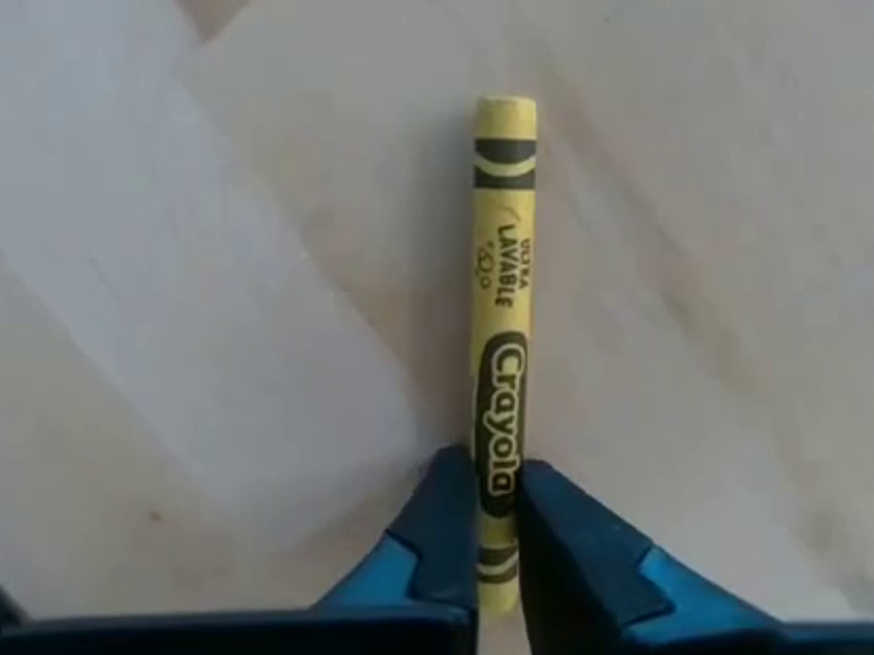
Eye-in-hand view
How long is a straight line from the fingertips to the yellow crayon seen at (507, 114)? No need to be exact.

6 cm

